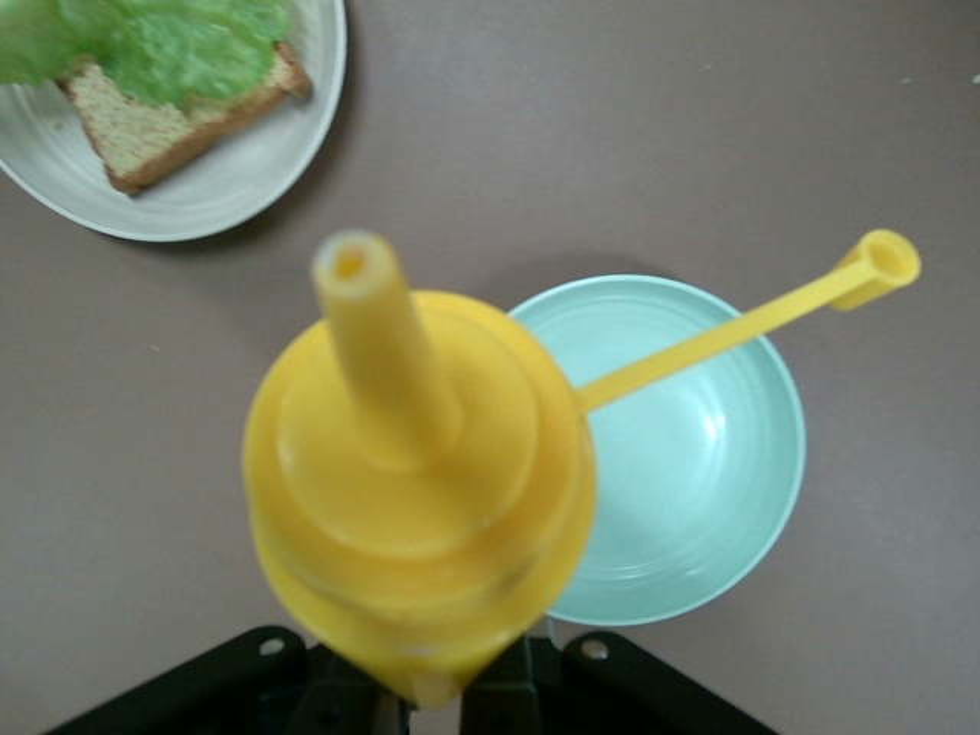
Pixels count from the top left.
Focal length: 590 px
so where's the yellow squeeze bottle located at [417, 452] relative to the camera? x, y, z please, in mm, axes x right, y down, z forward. (-9, 10, 70)
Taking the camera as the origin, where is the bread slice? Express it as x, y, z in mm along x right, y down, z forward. (-177, -115, 295)
